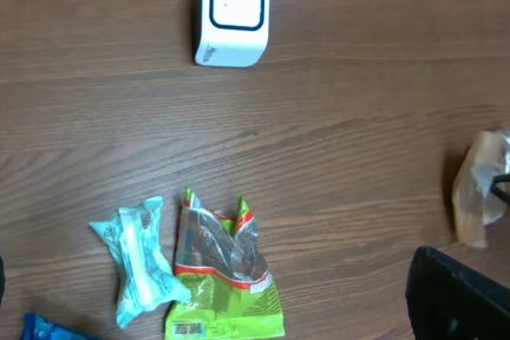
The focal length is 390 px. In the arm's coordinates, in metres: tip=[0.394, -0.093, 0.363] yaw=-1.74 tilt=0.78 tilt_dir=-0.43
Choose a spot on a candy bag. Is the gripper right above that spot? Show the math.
Candy bag: pixel (129, 231)
Spot straight below the gripper: (117, 251)
Gap right in the picture: about 0.011 m
Gap up in the picture: about 0.020 m
Picture right, in the arm's axes = (cos(yaw), sin(yaw)) = (cos(-1.74), sin(-1.74)) = (-0.168, -0.986)
Picture up, in the arm's axes = (-sin(yaw), cos(yaw)) = (0.986, -0.168)
Move = gap right * picture right + gap up * picture up = 0.011 * (-0.168, -0.986) + 0.020 * (0.986, -0.168) = (0.018, -0.014) m
Target = tip + move = (0.394, -0.093) + (0.018, -0.014) = (0.412, -0.107) m
Length of the move = sqrt(0.018^2 + (-0.014)^2) = 0.023 m
Lined up (within 0.02 m)? 0.023 >= 0.02, so no
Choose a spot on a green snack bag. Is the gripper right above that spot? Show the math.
Green snack bag: pixel (230, 312)
Spot straight below the gripper: (117, 251)
Gap right in the picture: about 0.128 m
Gap up in the picture: about -0.063 m
Picture right, in the arm's axes = (cos(yaw), sin(yaw)) = (cos(-1.74), sin(-1.74)) = (-0.168, -0.986)
Picture up, in the arm's axes = (-sin(yaw), cos(yaw)) = (0.986, -0.168)
Move = gap right * picture right + gap up * picture up = 0.128 * (-0.168, -0.986) + (-0.063) * (0.986, -0.168) = (-0.084, -0.116) m
Target = tip + move = (0.394, -0.093) + (-0.084, -0.116) = (0.310, -0.209) m
Length of the move = sqrt((-0.084)^2 + (-0.116)^2) = 0.143 m
Lined up (within 0.02 m)? 0.143 >= 0.02, so no
